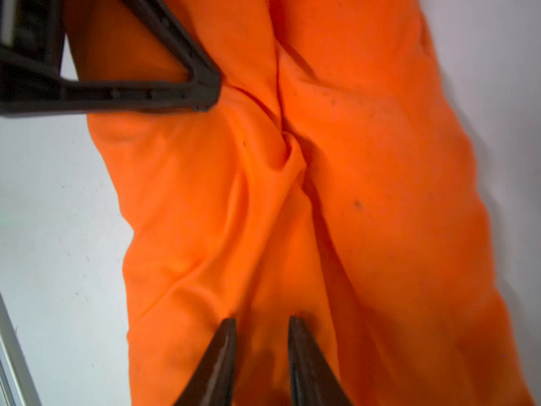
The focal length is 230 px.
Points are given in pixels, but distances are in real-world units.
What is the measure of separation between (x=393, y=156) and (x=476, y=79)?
0.178 feet

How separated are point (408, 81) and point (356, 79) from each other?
0.022 metres

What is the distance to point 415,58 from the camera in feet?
0.340

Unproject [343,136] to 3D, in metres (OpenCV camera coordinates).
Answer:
(0.032, -0.028, 0.104)

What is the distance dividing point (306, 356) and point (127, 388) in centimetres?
14.4

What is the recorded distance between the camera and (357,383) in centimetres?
9.9

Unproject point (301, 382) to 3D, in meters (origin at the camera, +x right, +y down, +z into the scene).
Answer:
(0.009, 0.051, 0.071)

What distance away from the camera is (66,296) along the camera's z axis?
0.160m

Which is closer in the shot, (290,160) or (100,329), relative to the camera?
(290,160)

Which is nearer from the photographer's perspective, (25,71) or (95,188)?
(25,71)

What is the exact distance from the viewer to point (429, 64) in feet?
0.343

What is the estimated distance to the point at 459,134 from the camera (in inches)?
4.02

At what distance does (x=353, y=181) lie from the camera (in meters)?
0.103

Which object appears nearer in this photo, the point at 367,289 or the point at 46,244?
the point at 367,289

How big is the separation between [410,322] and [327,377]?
0.054 metres

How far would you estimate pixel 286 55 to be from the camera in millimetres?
109

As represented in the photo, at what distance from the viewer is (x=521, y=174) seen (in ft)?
0.340
